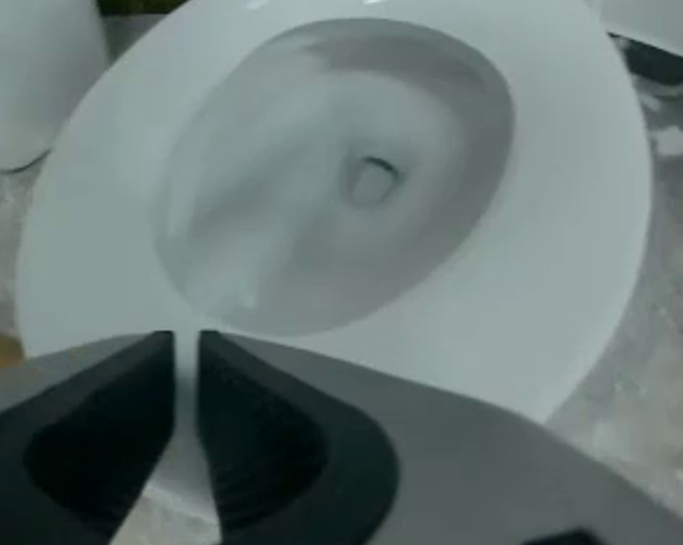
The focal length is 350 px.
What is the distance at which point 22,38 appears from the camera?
0.43 m

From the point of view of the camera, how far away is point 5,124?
0.52 m

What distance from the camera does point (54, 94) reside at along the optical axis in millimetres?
603

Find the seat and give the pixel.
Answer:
(567, 245)

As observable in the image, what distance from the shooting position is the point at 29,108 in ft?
1.82

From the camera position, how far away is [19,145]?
1.985 ft

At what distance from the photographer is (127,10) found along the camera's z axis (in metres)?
0.82

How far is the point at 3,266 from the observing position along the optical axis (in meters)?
0.63

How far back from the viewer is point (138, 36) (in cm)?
80.8
